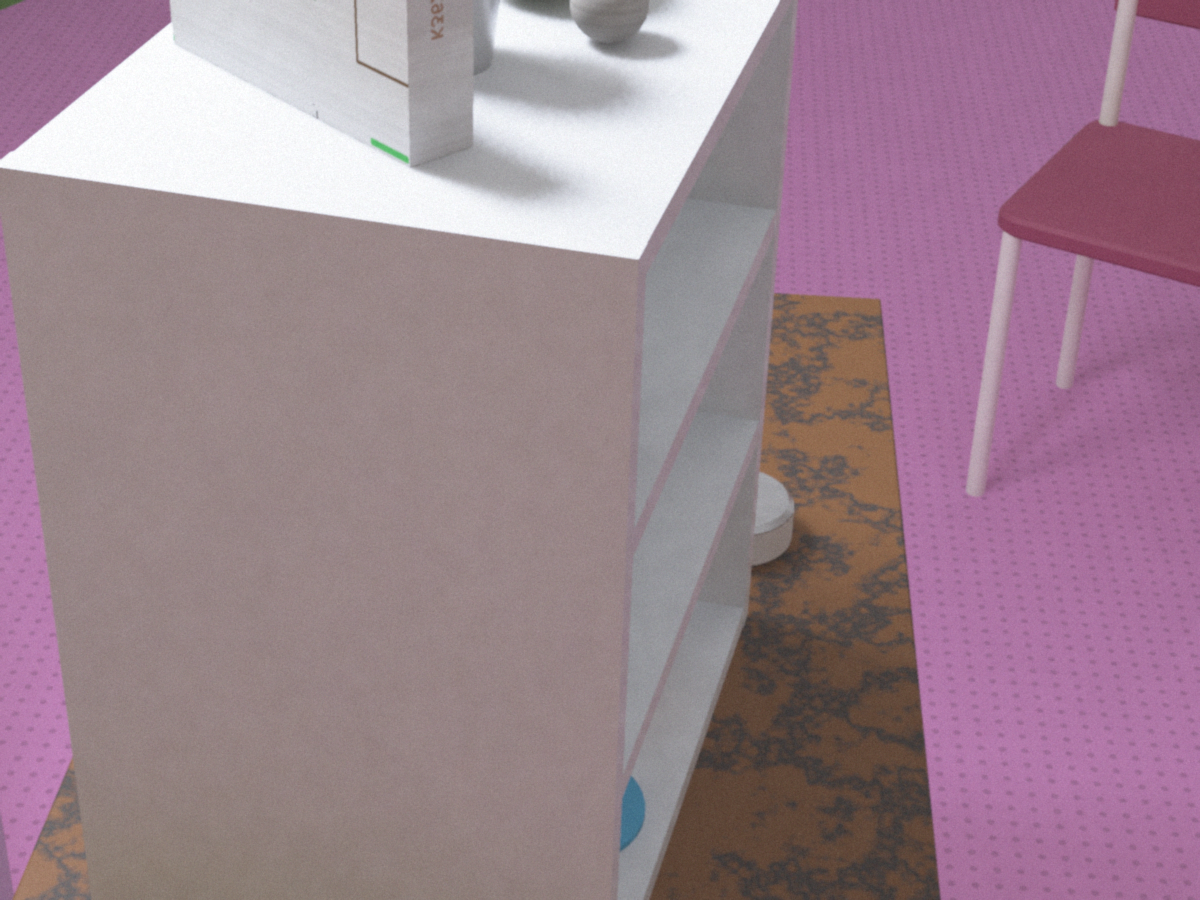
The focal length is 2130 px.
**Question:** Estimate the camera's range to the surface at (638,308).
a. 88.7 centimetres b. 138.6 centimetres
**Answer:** a. 88.7 centimetres

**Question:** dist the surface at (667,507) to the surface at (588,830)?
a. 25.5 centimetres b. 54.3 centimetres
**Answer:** a. 25.5 centimetres

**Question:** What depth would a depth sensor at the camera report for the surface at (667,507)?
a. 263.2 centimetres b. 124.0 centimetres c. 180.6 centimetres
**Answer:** b. 124.0 centimetres

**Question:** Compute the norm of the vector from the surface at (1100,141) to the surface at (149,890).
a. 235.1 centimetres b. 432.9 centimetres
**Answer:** a. 235.1 centimetres

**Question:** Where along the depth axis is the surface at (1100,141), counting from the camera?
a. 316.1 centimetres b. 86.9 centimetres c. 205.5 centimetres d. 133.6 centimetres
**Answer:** a. 316.1 centimetres

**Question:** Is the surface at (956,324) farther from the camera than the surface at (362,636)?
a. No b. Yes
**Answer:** b. Yes

